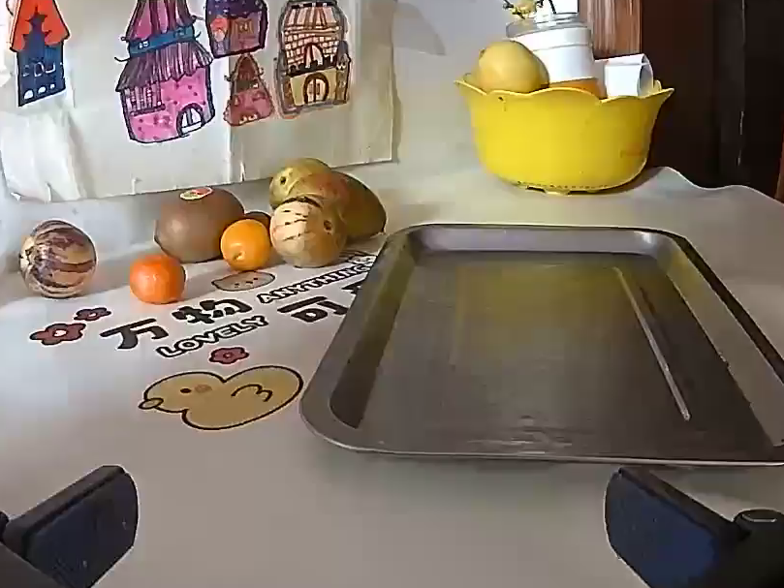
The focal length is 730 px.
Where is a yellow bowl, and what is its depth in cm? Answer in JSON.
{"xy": [558, 136], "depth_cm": 60.4}
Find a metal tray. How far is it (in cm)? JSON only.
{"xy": [484, 341], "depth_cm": 35.7}
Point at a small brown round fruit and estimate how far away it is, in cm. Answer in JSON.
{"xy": [58, 258], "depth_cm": 40.4}
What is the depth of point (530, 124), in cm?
60.8
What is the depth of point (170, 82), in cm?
51.8
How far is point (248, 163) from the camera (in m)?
0.577
